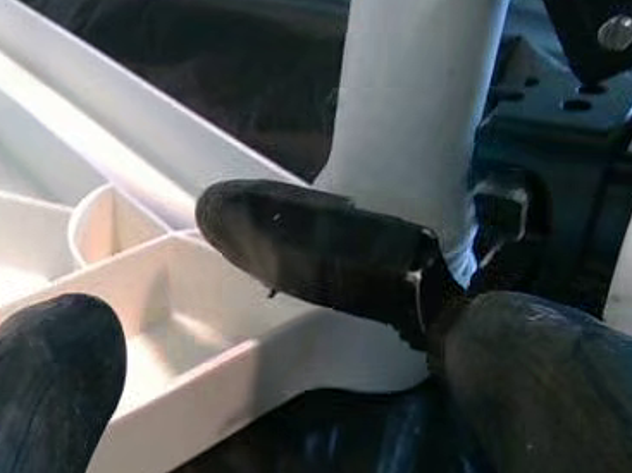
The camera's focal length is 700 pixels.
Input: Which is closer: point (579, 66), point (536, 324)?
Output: Point (536, 324) is nearer the lens.
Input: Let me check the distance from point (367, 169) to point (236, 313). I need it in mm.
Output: About 56 mm apart.
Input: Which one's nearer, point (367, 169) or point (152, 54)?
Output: Point (367, 169) sits closer.
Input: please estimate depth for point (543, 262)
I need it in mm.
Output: 160 mm, roughly.
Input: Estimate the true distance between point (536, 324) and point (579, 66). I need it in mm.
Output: ~81 mm
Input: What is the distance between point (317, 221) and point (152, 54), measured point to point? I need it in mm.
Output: I get 252 mm.
